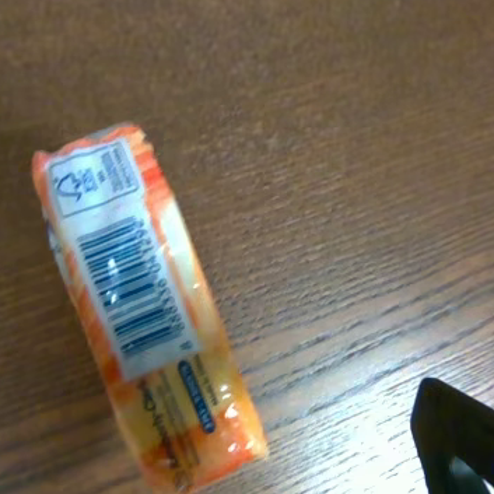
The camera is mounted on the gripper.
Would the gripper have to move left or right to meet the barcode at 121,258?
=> left
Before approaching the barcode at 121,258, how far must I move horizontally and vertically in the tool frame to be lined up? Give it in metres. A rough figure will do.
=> 0.01 metres left; 0.03 metres up
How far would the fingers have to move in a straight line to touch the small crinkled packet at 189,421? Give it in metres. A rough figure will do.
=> 0.01 metres
